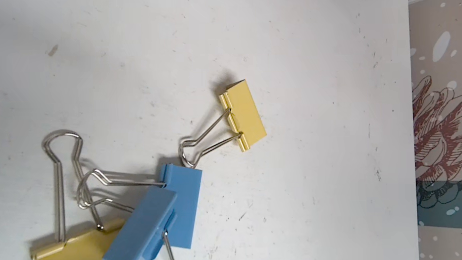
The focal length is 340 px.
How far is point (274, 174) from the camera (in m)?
0.335
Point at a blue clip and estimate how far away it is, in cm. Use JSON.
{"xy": [182, 178], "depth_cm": 23.5}
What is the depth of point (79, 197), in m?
0.191
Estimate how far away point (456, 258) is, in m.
0.658
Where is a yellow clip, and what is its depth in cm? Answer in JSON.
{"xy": [245, 122], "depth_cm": 28.7}
